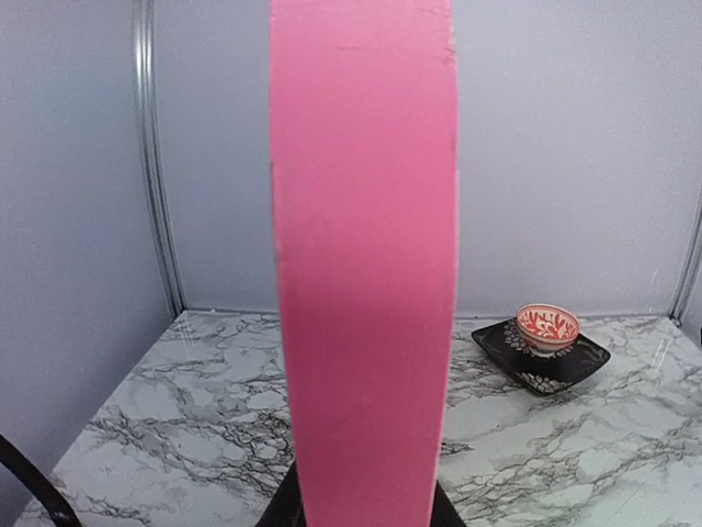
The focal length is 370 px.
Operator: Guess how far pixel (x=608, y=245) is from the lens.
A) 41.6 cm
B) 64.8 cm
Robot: B)
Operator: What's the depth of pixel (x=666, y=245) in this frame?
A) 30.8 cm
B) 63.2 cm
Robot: B)
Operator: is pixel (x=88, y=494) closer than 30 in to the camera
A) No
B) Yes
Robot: B)
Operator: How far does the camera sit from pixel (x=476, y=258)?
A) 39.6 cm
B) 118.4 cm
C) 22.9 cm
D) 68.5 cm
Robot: D)
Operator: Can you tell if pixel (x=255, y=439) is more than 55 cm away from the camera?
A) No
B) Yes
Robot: A)
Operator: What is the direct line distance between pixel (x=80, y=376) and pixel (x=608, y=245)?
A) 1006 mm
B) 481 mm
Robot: A)
